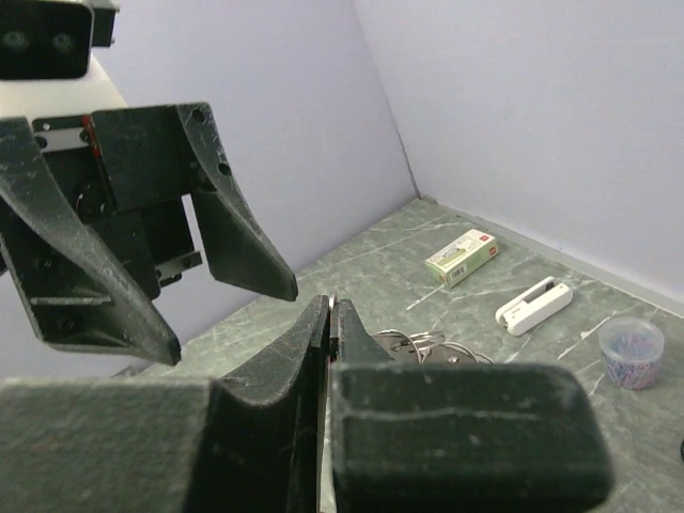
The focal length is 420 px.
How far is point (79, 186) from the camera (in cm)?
20.3
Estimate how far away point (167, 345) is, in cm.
15.6
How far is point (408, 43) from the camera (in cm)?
71.1
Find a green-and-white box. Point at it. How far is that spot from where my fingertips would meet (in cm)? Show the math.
Where the fingertips would meet: at (341, 301), depth ≈ 14.9 cm
Green-and-white box: at (454, 262), depth ≈ 68.4 cm
Forward = object depth - fingertip depth = 68.4 - 14.9 = 53.5 cm
Right of the fingertips ≈ 17.4 cm
Down from the fingertips ≈ -0.2 cm
Distance = √(forward² + right² + down²) = √(53.5² + 17.4² + (-0.2)²) = 56.3 cm
